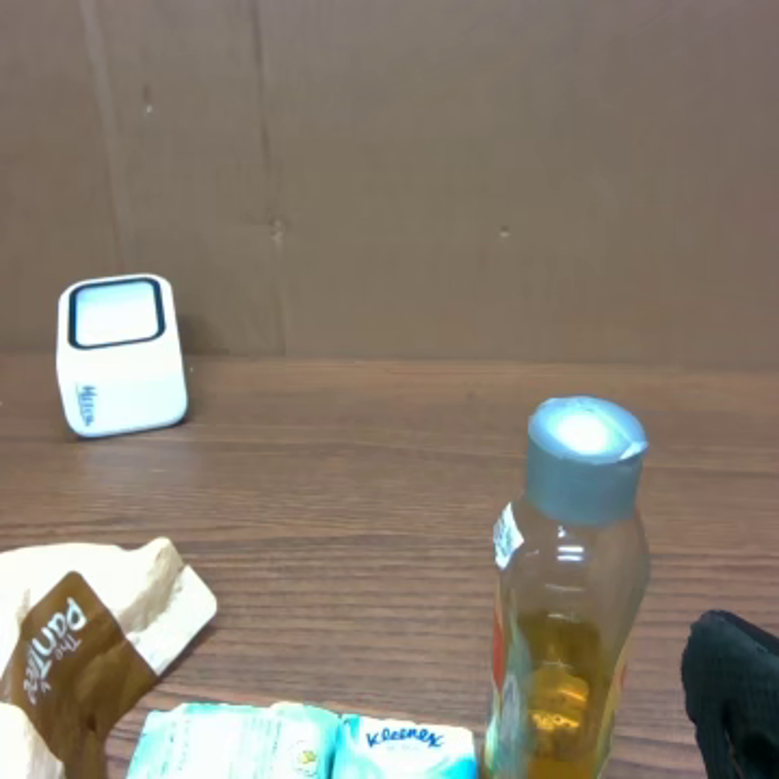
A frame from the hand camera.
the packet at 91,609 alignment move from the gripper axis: 111 mm to the left, 140 mm down
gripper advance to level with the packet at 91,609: 160 mm
